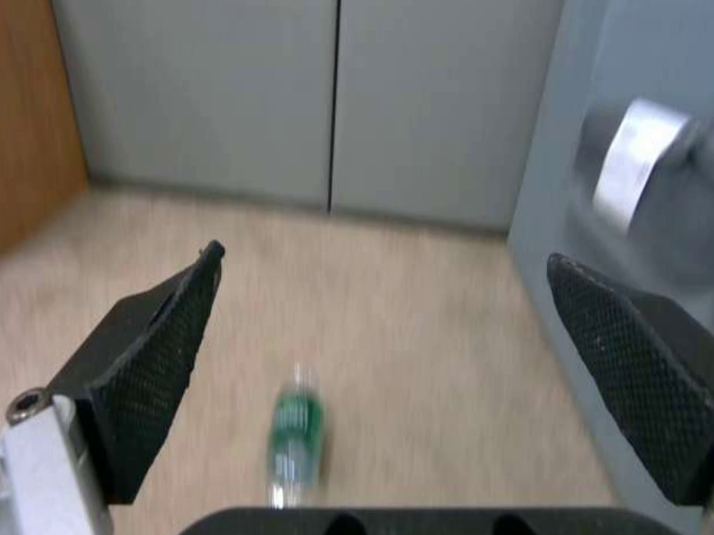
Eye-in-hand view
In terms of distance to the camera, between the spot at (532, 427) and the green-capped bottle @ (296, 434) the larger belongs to the spot at (532, 427).
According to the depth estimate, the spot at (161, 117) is 30.9 in from the camera.
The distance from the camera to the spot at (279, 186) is 32.8 in.
